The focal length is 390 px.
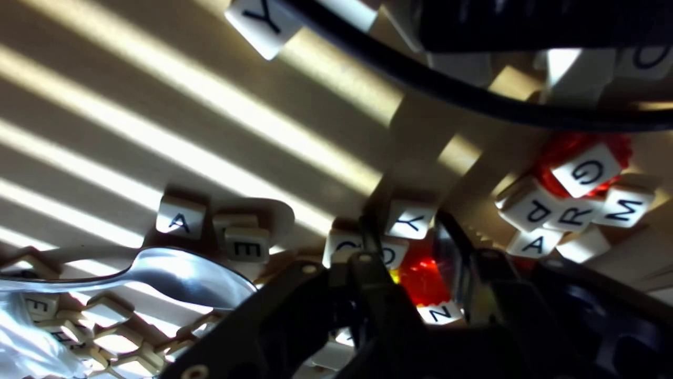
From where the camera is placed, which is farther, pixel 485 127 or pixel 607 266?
pixel 607 266

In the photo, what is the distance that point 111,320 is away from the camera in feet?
0.688

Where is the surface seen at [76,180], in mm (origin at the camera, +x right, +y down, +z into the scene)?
(-108, -5, 159)

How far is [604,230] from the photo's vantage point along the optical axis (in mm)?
173

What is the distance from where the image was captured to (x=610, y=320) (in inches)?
4.06

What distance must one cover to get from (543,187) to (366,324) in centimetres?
9.7

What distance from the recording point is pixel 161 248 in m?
0.168

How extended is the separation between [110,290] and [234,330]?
0.476 feet

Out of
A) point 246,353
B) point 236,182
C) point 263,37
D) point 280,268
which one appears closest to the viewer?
point 246,353

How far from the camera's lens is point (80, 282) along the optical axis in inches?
7.29

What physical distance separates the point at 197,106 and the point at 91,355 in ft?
0.577

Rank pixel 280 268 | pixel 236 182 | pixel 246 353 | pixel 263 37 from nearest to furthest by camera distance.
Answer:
pixel 246 353
pixel 263 37
pixel 236 182
pixel 280 268

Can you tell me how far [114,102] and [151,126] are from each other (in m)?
0.014

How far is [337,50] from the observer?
0.127 metres

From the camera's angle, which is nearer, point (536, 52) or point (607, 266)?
point (536, 52)

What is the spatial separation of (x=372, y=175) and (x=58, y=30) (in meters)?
0.118

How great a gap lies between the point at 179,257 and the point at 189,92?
0.242 feet

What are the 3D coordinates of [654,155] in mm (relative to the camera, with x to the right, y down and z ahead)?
(122, -15, 149)

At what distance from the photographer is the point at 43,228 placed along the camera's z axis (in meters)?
0.175

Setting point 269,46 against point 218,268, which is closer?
point 269,46

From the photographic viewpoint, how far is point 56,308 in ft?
0.674

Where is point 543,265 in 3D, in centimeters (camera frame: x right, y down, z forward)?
(6.4, 2.3, 12.0)

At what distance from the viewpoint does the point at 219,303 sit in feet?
0.608
